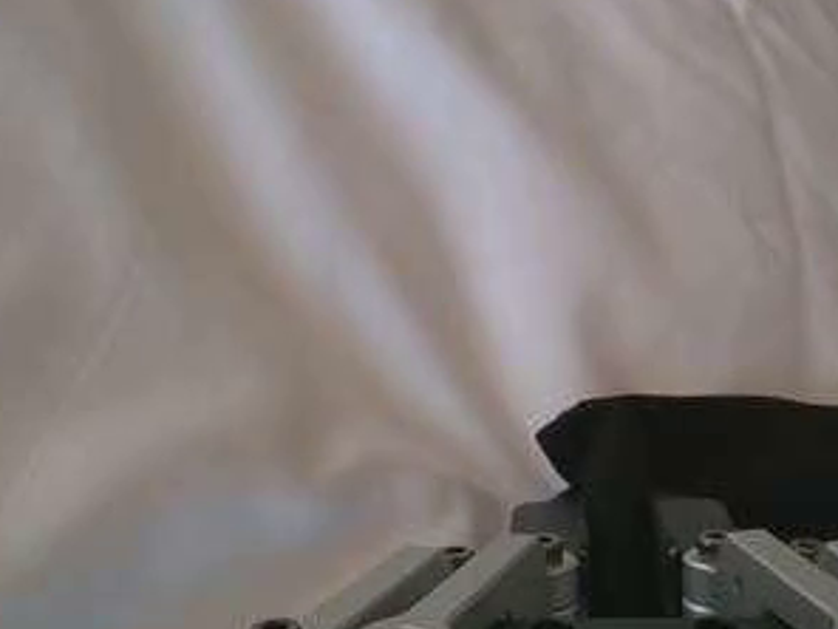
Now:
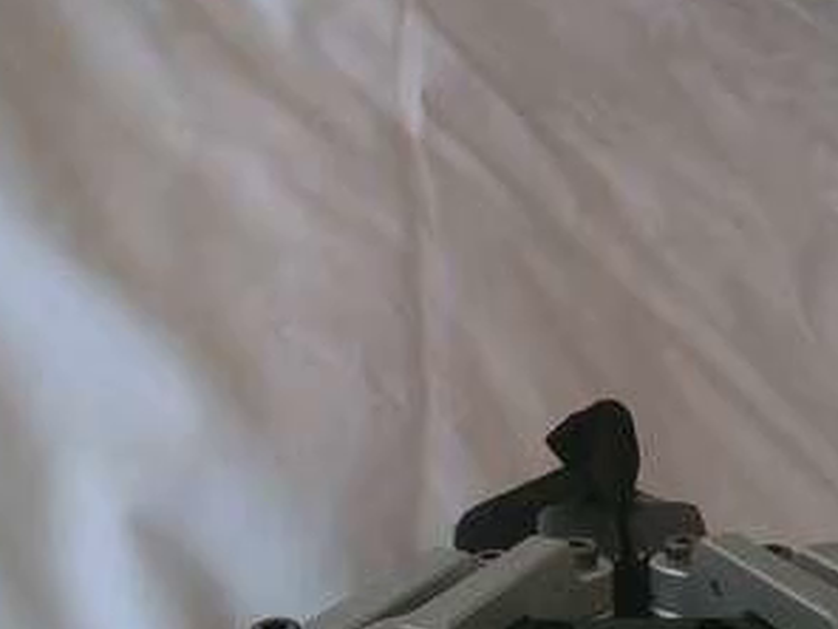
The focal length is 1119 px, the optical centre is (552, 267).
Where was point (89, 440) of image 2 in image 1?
[508, 239]
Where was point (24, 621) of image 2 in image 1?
[476, 394]
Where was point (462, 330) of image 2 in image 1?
[821, 198]
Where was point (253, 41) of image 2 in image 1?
out of view
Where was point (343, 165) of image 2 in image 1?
[687, 27]
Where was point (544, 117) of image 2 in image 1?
out of view
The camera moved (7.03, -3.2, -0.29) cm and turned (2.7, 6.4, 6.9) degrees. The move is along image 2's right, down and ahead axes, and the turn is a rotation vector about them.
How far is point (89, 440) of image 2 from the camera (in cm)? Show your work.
Match in image 1: (508, 239)
Lens distortion: small
With the camera's turn undone = (508, 239) rotated by (-2.7, -6.4, -6.9) degrees = (382, 305)
Parallax in x = 382 - 89 = 293 px
Pixels from centre = 382 - 552 = -170 px
Depth = (focal length * move right - pixels from centre * move ahead) / parallax = (1119 * 7.03 - (-170) * (-0.29)) / 293 = (7866.57 - 49.3) / 293 = 7817.27 / 293 = 26.7 cm
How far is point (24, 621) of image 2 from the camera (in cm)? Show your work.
Match in image 1: (476, 394)
Lens distortion: small
With the camera's turn undone = (476, 394) rotated by (-2.7, -6.4, -6.9) degrees = (368, 466)
Parallax in x = 368 - 24 = 344 px
Pixels from centre = 368 - 552 = -184 px
Depth = (focal length * move right - pixels from centre * move ahead) / parallax = (1119 * 7.03 - (-184) * (-0.29)) / 344 = (7866.57 - 53.36) / 344 = 7813.21 / 344 = 22.7 cm
